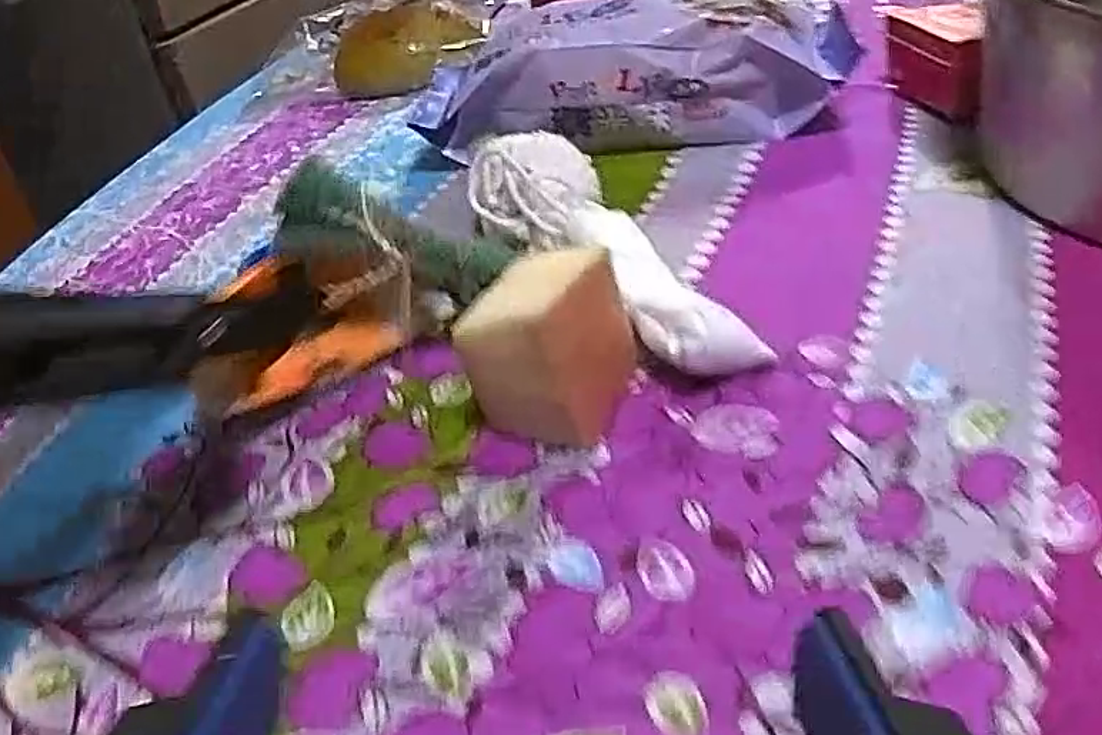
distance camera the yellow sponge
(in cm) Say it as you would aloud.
Twenty-two centimetres
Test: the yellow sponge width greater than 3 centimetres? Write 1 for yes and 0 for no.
1
